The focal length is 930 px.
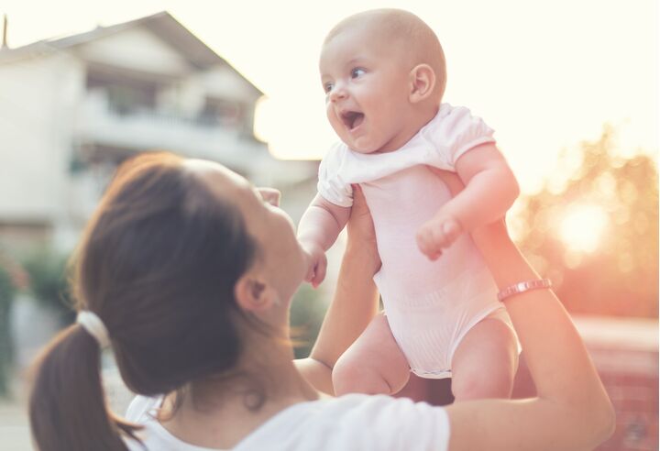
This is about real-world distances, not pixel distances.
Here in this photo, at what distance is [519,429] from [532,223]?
13.1m

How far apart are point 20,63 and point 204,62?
10.3ft

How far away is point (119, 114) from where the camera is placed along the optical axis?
15.3m

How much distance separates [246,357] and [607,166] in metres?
12.9

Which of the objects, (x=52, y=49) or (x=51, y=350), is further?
(x=52, y=49)

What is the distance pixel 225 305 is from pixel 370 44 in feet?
1.10

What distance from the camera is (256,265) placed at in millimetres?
890

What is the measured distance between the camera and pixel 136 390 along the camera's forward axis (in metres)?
0.92

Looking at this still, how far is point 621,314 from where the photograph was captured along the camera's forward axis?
45.1ft

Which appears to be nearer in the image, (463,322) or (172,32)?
(463,322)

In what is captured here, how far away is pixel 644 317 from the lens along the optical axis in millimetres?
13703

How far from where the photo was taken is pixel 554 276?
13.7 metres

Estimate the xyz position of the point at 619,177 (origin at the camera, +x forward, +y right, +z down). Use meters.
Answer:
(12.94, 4.04, -0.67)

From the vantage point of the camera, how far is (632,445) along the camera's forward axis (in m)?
3.94

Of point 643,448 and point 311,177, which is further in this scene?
point 311,177

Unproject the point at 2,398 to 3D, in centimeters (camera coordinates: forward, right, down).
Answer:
(1163, -412, 217)

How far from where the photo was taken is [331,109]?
1.03 m

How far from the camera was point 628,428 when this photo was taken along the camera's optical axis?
396cm

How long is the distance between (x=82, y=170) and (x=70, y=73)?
155cm

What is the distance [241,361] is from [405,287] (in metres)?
0.24

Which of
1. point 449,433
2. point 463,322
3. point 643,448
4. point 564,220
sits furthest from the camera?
point 564,220

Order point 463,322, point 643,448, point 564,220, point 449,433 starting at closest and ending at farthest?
point 449,433
point 463,322
point 643,448
point 564,220

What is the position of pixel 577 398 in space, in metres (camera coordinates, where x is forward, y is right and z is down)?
(0.88, 0.23, 0.16)
